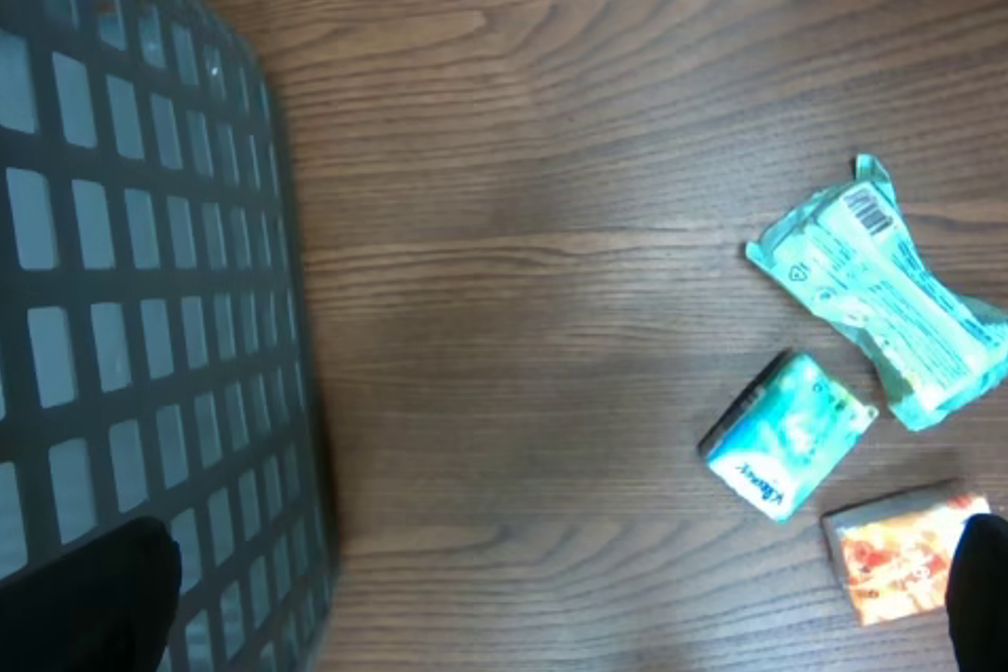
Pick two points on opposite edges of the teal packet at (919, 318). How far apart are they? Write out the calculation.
True span: about 12.1 cm
Endpoints: (810, 201), (986, 389)
Apparent span = sqrt((986 - 810)^2 + (389 - 201)^2) = 258 px
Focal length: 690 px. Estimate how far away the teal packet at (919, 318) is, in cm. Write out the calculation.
Distance = focal length * true span / apparent span = 690 * 12.1 / 258 = 32.4 cm
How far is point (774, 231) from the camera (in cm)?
35.9
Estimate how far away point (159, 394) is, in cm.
21.9
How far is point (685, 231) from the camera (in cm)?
36.6
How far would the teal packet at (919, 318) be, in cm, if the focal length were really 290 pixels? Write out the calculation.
Distance = focal length * true span / apparent span = 290 * 12.1 / 258 = 13.6 cm
